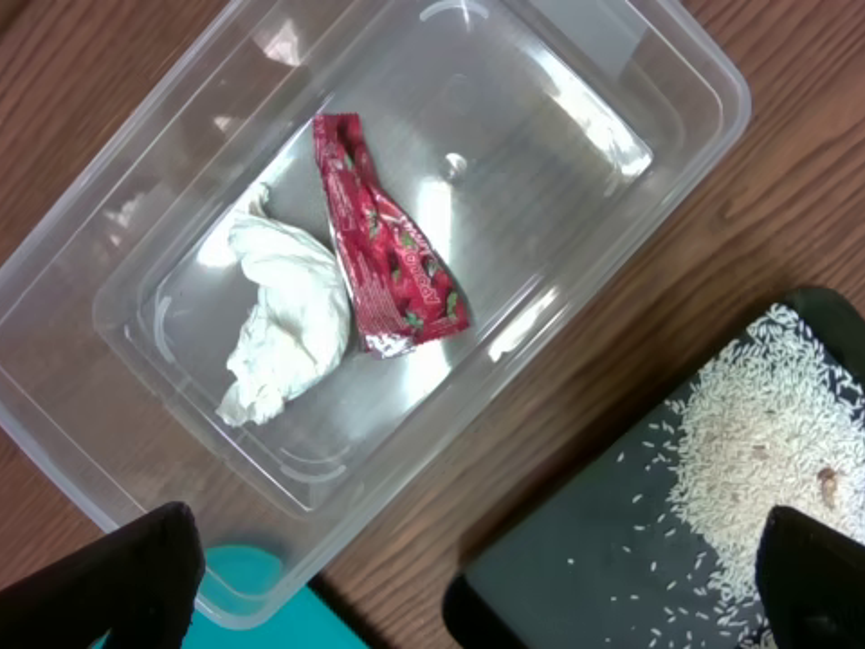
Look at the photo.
* **fingertips to the tub at column 662, row 91 along approach axis (inches):** 9.3
* **left/right shift for the tub at column 662, row 91 (inches; positive means right):** 3.5
* **gripper translation to the black tray at column 628, row 539 (inches; use signs: + is right and down and forward):** [3.5, 7.5, 7.5]
